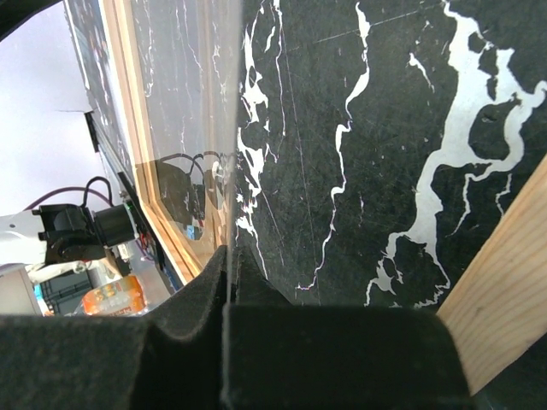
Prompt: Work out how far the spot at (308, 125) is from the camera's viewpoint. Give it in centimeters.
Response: 14.3 cm

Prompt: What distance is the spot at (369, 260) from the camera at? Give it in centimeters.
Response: 13.8 cm

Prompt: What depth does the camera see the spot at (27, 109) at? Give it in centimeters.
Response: 69.1 cm

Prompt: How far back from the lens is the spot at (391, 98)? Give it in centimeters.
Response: 10.8 cm

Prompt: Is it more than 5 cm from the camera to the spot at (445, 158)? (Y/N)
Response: Y

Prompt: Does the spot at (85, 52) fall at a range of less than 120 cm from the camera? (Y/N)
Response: Y

